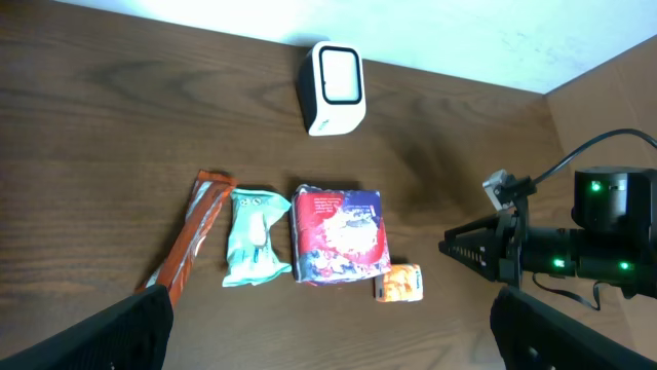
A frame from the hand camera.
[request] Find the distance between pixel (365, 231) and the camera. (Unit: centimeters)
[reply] around 45.4 cm
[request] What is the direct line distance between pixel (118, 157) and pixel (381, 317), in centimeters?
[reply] around 41.5 cm
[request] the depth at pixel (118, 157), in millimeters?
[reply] around 391 mm
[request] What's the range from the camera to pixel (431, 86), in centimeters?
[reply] around 72.3 cm
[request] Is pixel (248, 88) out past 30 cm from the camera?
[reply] yes
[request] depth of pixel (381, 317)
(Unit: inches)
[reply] around 19.7 in
